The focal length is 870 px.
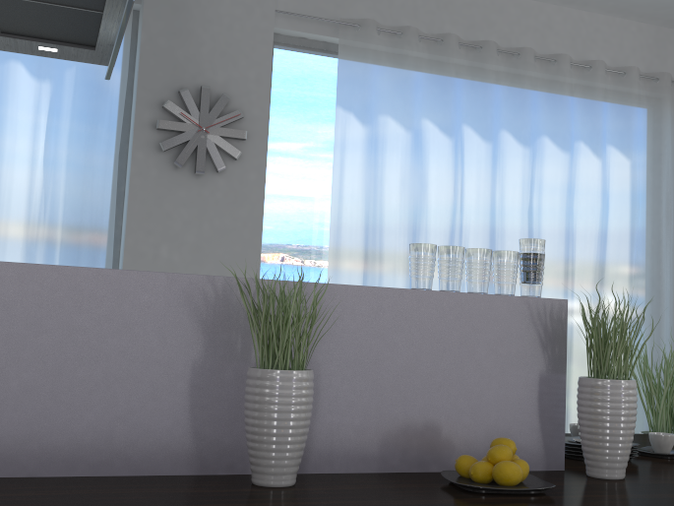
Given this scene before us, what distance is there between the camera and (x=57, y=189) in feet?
15.7

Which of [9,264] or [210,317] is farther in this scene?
[210,317]

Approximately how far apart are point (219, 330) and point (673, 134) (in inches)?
198

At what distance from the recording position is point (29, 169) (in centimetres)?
468

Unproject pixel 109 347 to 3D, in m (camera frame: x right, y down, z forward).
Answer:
(-0.50, 0.20, 1.93)

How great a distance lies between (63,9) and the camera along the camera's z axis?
8.02ft

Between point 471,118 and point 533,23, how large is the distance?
0.88 m

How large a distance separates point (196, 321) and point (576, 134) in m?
4.44

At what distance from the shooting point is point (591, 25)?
238 inches

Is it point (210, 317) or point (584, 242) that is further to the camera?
point (584, 242)

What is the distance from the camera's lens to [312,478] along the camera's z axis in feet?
6.52

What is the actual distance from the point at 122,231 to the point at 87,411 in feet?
10.4

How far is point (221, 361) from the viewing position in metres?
2.01

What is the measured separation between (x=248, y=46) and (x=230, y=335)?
11.0 ft

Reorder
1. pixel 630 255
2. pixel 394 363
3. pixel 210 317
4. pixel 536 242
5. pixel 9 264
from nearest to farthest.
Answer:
pixel 9 264, pixel 210 317, pixel 394 363, pixel 536 242, pixel 630 255

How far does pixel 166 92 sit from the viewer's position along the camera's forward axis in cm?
490

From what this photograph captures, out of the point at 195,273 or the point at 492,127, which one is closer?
the point at 195,273

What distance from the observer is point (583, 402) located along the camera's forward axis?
2.18 meters

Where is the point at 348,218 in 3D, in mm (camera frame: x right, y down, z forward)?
(72, -212, 5280)

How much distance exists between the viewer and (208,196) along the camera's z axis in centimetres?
493

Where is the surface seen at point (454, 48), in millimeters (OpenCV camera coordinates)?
(751, -1309, 5540)

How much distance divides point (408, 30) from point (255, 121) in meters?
1.20

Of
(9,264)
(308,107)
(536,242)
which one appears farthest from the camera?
(308,107)
